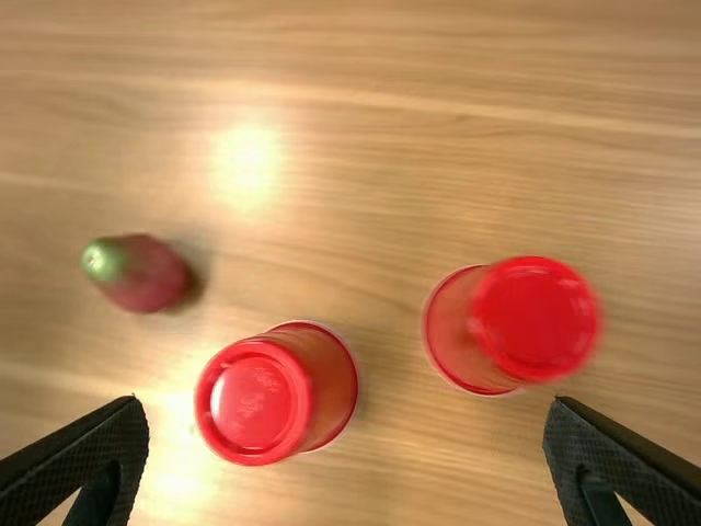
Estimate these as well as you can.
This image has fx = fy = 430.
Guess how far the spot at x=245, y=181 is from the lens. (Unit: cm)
36.4 centimetres
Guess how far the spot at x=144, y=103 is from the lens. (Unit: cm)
39.1 centimetres
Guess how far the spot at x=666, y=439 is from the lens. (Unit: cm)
29.1 centimetres
